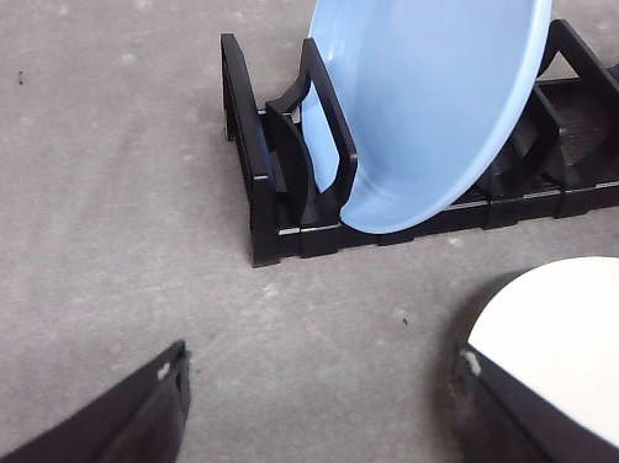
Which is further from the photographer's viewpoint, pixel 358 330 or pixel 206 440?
pixel 358 330

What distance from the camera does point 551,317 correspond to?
1.049 ft

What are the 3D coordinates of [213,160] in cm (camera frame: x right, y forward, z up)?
(-6.6, 38.6, 4.9)

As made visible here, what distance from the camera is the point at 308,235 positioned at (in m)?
0.331

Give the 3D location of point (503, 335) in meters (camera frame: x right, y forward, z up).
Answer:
(0.106, 0.305, -0.057)

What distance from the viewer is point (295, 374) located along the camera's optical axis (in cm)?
30.1

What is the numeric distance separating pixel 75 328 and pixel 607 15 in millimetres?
528

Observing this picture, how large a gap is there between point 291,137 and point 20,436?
0.732 feet

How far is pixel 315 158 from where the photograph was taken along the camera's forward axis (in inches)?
14.25

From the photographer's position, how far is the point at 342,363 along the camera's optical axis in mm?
306

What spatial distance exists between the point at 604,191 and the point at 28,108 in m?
0.400

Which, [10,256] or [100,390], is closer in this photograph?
[100,390]

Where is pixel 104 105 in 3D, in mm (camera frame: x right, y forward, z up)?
(-148, 408, 91)

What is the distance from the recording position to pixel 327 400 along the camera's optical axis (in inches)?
11.55

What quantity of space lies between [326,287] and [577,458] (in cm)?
25.5

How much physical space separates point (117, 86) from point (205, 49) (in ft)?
0.256

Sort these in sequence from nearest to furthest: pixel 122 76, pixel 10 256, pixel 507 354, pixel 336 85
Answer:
pixel 507 354 < pixel 10 256 < pixel 336 85 < pixel 122 76

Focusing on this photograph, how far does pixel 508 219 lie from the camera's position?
0.364 meters

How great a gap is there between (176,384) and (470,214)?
11.03 inches

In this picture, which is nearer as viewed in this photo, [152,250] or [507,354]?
[507,354]

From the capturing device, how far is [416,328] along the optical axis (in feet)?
1.057

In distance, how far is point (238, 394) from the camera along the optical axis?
29.2 centimetres

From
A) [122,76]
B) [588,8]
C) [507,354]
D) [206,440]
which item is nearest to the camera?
[206,440]
